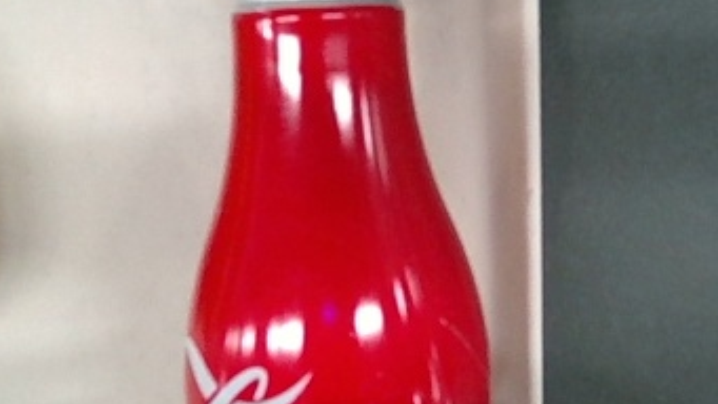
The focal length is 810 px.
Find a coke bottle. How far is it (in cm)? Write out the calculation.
Position in the image: (333, 308)
Edge pixels: (198, 276), (469, 271)
Apparent span = sqrt((469 - 198)^2 + (276 - 271)^2) = 271 px
Real span ≈ 4.0 cm
Depth = focal length * real span / apparent span = 810 * 4.0 / 271 = 12.0 cm
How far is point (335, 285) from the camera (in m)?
0.111
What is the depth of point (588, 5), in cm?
17.3
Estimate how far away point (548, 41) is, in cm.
17.4
